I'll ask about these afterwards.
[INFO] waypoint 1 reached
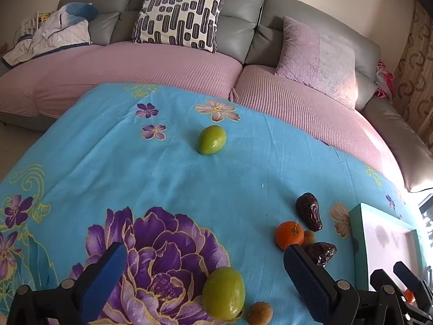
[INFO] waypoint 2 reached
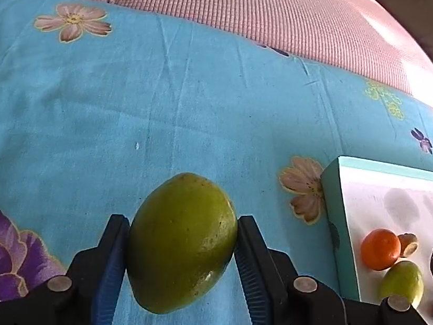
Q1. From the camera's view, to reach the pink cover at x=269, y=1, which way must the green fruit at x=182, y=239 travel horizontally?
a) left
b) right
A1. b) right

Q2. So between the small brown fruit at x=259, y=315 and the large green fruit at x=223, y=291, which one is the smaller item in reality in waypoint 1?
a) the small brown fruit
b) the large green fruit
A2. a) the small brown fruit

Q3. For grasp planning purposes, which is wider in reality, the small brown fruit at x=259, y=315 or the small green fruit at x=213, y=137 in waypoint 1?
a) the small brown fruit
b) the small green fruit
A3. b) the small green fruit

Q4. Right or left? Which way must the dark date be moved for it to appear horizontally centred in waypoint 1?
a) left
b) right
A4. a) left

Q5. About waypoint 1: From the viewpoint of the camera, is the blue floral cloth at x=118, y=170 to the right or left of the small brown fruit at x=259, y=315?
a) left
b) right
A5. a) left

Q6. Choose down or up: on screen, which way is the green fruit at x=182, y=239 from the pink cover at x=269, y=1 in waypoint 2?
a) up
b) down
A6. b) down

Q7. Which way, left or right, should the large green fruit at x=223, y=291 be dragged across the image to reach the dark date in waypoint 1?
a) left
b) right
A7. b) right

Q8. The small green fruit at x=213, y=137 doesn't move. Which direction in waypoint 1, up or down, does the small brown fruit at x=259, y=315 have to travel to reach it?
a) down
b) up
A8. b) up

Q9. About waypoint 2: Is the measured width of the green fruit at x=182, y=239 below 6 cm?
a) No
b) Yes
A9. b) Yes

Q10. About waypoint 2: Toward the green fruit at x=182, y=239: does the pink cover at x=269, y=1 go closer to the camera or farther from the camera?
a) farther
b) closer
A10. b) closer

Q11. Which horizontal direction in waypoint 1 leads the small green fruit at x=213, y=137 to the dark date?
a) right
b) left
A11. a) right

